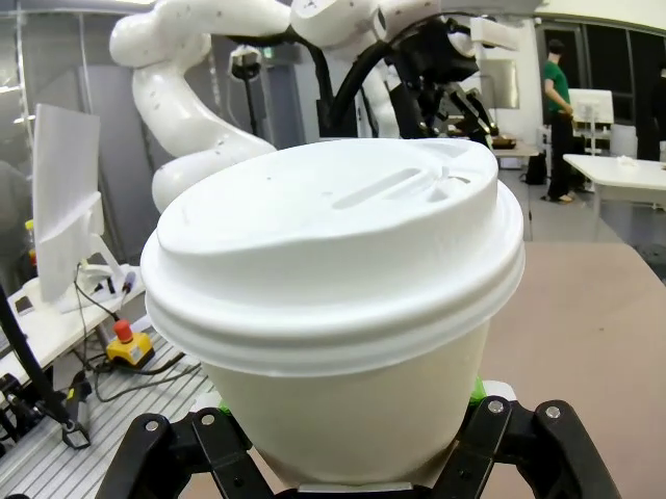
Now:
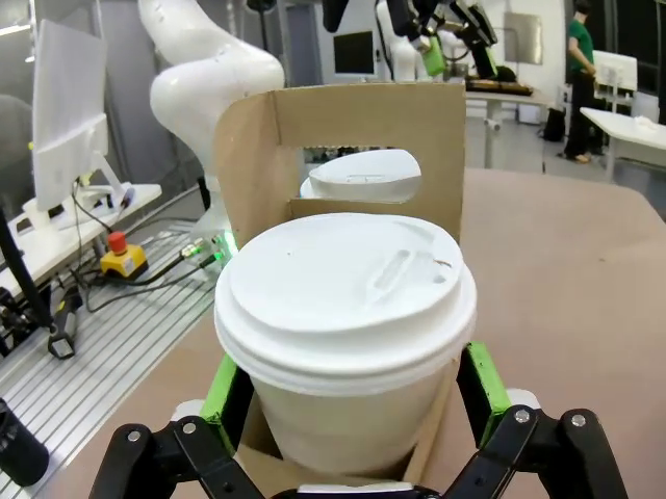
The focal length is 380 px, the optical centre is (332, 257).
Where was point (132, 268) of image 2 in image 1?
[139, 356]
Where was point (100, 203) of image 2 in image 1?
[101, 286]
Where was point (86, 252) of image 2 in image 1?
[90, 337]
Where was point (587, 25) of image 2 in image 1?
[561, 65]
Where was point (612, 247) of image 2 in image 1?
[609, 313]
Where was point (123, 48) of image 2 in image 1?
[110, 115]
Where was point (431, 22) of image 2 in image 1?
[436, 122]
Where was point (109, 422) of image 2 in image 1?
out of view
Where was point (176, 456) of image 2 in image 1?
on the gripper
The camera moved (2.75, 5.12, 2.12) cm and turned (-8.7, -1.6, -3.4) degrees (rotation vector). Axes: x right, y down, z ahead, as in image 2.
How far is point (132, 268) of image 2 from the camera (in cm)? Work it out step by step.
In image 1: (139, 356)
Lens distortion: too large to triangulate
Estimated depth ~ 72.9 cm
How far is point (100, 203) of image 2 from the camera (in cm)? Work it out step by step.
In image 1: (101, 286)
Lens distortion: too large to triangulate
Estimated depth ~ 84.2 cm
